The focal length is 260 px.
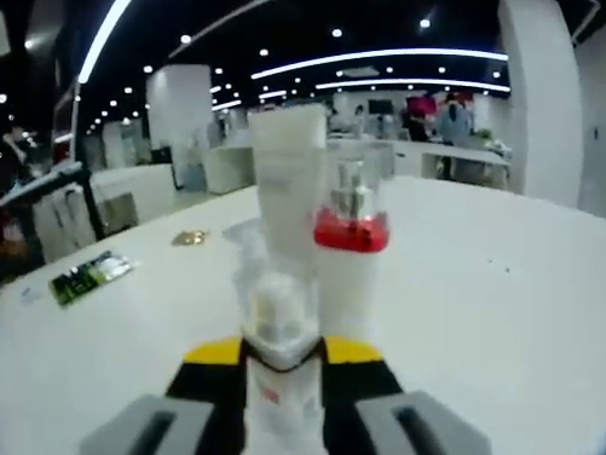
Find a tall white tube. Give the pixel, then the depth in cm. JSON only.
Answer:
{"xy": [288, 174], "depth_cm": 14.4}

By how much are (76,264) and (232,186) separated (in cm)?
358.5

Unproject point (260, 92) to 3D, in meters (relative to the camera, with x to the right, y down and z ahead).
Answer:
(-0.898, -3.014, 5.031)

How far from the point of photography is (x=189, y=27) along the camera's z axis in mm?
2587

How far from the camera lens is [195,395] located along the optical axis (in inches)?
2.48

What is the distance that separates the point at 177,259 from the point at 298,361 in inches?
13.22

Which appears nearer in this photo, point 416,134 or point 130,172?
point 130,172

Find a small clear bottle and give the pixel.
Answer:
(280, 307)

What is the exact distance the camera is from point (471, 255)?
32.5 centimetres

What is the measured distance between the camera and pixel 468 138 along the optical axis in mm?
2884

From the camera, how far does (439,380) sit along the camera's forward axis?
0.153 meters

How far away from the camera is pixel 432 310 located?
23.4 cm

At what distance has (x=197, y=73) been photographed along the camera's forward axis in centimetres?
383.3

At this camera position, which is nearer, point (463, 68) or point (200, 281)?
point (200, 281)

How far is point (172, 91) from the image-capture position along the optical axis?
11.855 ft

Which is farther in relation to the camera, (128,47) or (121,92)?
(121,92)

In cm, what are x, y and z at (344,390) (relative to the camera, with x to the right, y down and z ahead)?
(1.5, 5.5, 7.2)

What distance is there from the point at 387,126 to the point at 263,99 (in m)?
2.788

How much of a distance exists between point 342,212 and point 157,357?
0.686 feet
